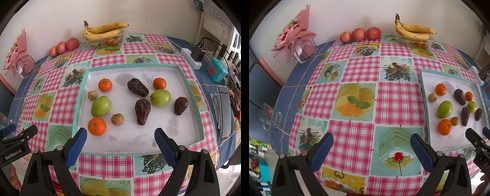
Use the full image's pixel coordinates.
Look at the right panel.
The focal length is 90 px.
depth at the point at <292, 122>: 9.8 in
the point at <444, 99> z-depth: 8.2 in
depth reading for the point at <305, 135>: 8.7 in
sensor-to-point at <307, 157> distance: 2.2 in
viewer distance to the point at <401, 143>: 7.3 in
the point at <339, 126> depth (from camera): 8.8 in
camera range to the point at <314, 113>: 9.9 in
